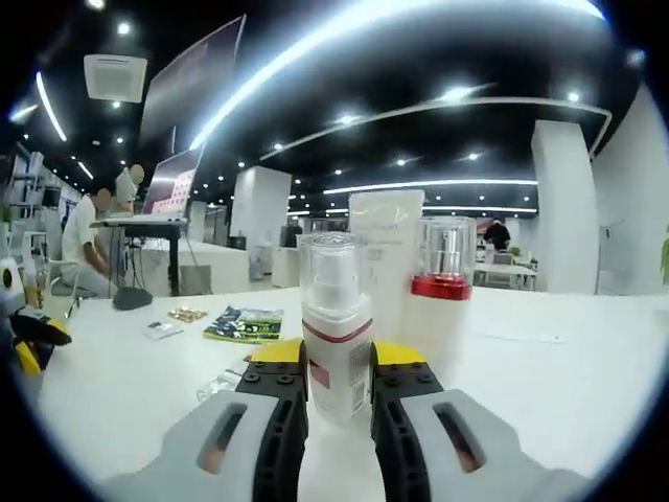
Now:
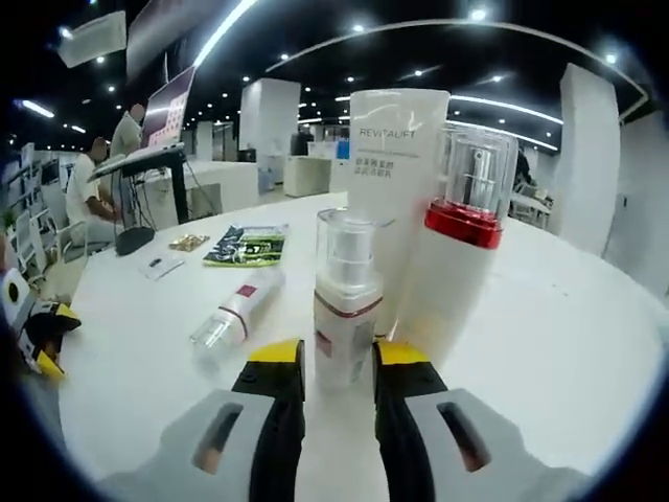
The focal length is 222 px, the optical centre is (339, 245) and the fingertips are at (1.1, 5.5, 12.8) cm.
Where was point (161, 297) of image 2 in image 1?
[160, 358]
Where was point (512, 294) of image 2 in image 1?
[501, 350]
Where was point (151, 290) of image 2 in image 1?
[149, 349]
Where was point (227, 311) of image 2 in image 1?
[231, 372]
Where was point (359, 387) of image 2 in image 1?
[358, 422]
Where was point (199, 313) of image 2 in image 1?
[199, 377]
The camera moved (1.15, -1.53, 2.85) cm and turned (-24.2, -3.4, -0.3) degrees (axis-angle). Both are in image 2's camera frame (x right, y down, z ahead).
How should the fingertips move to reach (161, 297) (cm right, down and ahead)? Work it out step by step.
In image 1: (160, 358)
Lens distortion: too large to triangulate
Estimated depth ≈ 19.4 cm
Right of the camera ≈ -21.0 cm
Down from the camera ≈ 6.2 cm
From the fingertips = (right, down, depth) - fingertips = (-21.0, 6.2, 19.4) - (1.1, 5.5, 12.8) = (-22.1, 0.7, 6.6) cm
Between the fingers? no
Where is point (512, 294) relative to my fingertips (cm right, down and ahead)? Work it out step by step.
In image 1: (501, 350)
Lens distortion: too large to triangulate
Estimated depth ≈ 24.1 cm
Right of the camera ≈ 25.1 cm
Down from the camera ≈ 7.1 cm
From the fingertips = (right, down, depth) - fingertips = (25.1, 7.1, 24.1) - (1.1, 5.5, 12.8) = (24.0, 1.6, 11.3) cm
Between the fingers? no
